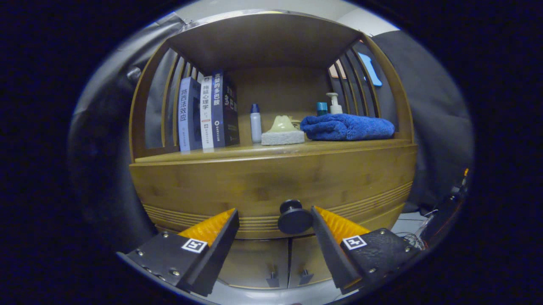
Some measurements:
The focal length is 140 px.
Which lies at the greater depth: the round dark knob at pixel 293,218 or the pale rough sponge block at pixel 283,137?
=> That would be the pale rough sponge block.
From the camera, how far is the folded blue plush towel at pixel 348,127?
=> Approximately 7.8 in.
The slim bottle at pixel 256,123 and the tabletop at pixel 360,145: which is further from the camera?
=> The slim bottle is farther.
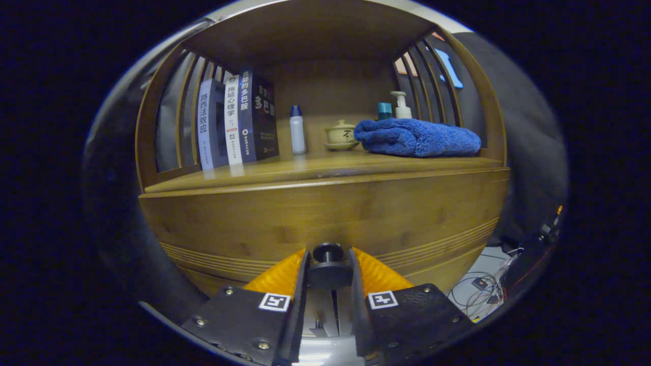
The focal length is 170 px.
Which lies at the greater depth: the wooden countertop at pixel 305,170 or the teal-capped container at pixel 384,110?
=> That would be the teal-capped container.
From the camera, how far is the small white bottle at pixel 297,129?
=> Approximately 14.3 in.
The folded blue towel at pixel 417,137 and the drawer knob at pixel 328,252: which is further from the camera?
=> The folded blue towel is farther.
